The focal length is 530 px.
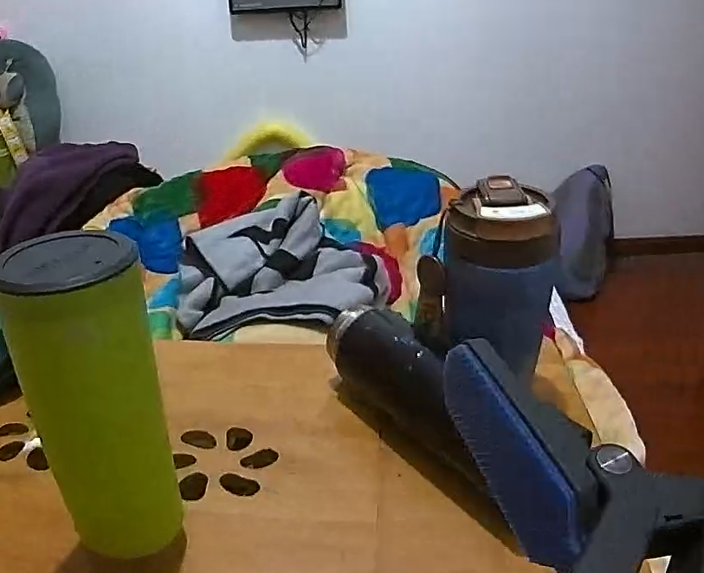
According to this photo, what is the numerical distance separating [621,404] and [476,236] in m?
0.412

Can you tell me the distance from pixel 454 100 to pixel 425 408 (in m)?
1.735

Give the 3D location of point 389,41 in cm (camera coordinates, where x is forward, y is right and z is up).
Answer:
(176.6, 16.3, 85.2)

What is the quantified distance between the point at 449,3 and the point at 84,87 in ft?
4.766

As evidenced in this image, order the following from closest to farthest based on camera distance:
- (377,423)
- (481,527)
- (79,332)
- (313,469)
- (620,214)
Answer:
(79,332) < (481,527) < (313,469) < (377,423) < (620,214)

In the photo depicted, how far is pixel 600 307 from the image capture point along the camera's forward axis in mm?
1808

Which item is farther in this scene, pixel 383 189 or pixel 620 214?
pixel 620 214

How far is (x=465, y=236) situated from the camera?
0.335 m

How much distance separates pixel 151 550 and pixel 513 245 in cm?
26.6

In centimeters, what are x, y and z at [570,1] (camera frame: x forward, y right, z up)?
(168.1, 87.9, 98.2)

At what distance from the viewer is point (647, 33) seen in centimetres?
172.0

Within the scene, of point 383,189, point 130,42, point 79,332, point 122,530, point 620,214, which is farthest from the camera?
point 620,214

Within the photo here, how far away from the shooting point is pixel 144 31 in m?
1.725

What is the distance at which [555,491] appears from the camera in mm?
80

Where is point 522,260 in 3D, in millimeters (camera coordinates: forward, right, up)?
(325, 108, 13)

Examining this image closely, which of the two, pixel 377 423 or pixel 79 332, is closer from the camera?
pixel 79 332

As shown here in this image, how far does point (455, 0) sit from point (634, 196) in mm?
1087

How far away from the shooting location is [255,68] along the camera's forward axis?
181.0cm

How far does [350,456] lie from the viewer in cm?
35.0

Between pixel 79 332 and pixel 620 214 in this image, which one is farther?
pixel 620 214

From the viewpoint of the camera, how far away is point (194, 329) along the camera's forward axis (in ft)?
2.368

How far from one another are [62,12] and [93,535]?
6.911 ft

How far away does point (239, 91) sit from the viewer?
6.067 feet
